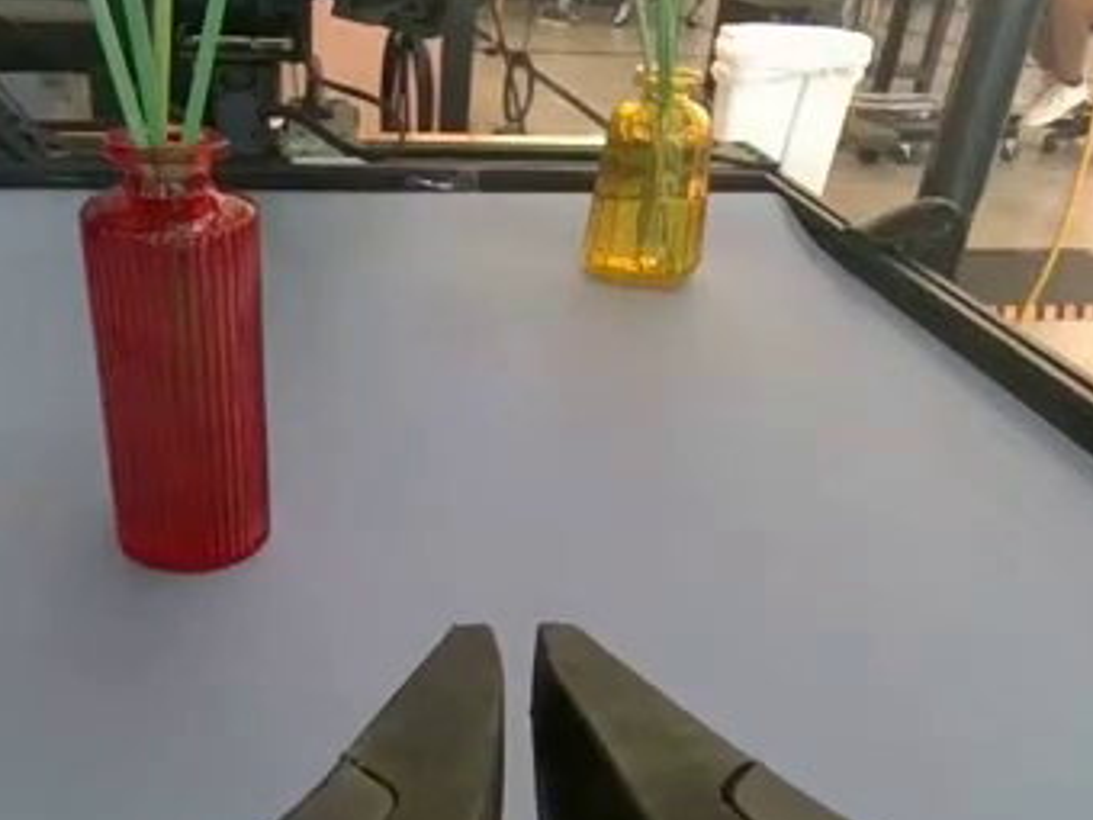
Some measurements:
Could you tell me the width of the red vase seen at [171, 236]? No need to be exact. Say it as you would aloud.
two inches
Next, the distance between the red vase seen at [171, 236] and the yellow vase seen at [644, 233]. No need to be exact. Say it as you would aloud.
fifteen inches
Need the closer of the yellow vase seen at [644, 233] and the red vase seen at [171, 236] to the camera.
the red vase
Looking at this picture, how long is the yellow vase seen at [644, 233]? No need to be exact. Say it as you would aloud.
four inches
Does the yellow vase seen at [644, 233] measure less than 3 inches from side to side? Reply YES or NO.
YES
